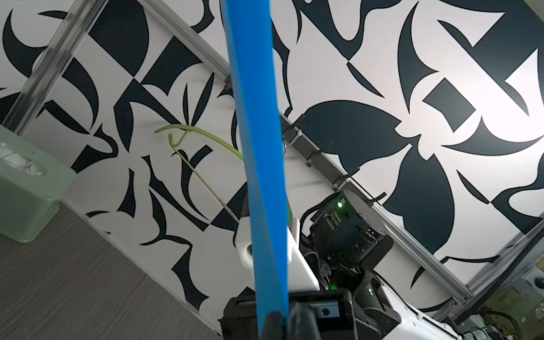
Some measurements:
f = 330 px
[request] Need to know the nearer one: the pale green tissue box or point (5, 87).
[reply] pale green tissue box
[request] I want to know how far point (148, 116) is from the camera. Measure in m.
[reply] 0.751
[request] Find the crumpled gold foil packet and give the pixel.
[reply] no crumpled gold foil packet in this image
